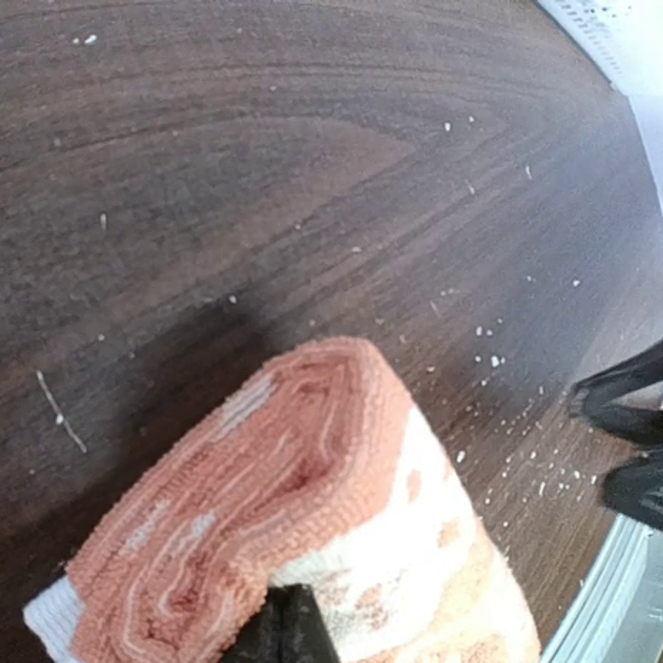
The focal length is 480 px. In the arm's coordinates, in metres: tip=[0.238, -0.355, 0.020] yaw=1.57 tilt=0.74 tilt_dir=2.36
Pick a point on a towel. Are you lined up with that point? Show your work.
Towel: pixel (317, 481)
Where the gripper would land if lowered straight down: (242, 580)
Offset right in the image ≈ -0.005 m, ignoring height (the point only appears right of the landing spot because of the viewpoint)
Offset up in the image ≈ 0.031 m
Image right, in the arm's axes = (cos(yaw), sin(yaw)) = (cos(1.57), sin(1.57)) = (0.001, 1.000)
Image up, in the arm's axes = (-sin(yaw), cos(yaw)) = (-1.000, 0.001)
Move = offset right × image right + offset up × image up = -0.005 × (0.001, 1.000) + 0.031 × (-1.000, 0.001) = (-0.031, -0.005) m
Goal = tip + move = (0.238, -0.355) + (-0.031, -0.005) = (0.207, -0.360) m
Distance to move = √((-0.031)² + (-0.005)²) = 0.031 m
Lined up (within 0.02 m)? 0.031 ≥ 0.02, so no
